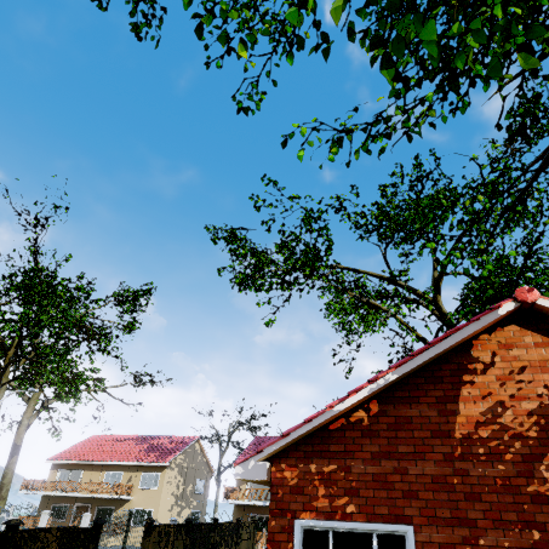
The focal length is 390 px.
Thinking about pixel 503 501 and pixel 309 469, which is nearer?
pixel 503 501

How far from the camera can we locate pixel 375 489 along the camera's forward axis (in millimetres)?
6482

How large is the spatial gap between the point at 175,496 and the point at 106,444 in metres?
10.4

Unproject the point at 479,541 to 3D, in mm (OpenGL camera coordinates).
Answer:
(3251, -4235, -5675)

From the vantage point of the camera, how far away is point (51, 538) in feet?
31.8

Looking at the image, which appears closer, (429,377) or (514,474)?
(514,474)

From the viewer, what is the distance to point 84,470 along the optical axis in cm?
3837

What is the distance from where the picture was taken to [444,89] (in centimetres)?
591

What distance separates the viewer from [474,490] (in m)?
6.05

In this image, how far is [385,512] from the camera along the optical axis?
6250mm

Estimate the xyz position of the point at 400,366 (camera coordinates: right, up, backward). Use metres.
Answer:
(2.44, -1.79, -7.20)

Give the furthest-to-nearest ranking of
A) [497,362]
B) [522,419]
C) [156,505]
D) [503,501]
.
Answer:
[156,505] → [497,362] → [522,419] → [503,501]

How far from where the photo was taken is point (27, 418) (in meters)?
40.9

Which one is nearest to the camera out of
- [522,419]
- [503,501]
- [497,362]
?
[503,501]

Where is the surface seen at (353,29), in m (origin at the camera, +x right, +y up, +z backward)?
(1.17, 3.52, -5.83)

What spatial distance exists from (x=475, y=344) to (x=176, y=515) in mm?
39226

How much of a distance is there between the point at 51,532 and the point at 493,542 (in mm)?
10201

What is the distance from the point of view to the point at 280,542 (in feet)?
21.2

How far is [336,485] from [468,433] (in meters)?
2.54

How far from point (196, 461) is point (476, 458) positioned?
41.0m

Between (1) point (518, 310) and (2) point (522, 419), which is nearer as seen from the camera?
(2) point (522, 419)

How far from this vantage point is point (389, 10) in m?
1.61

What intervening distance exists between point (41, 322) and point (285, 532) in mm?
20871
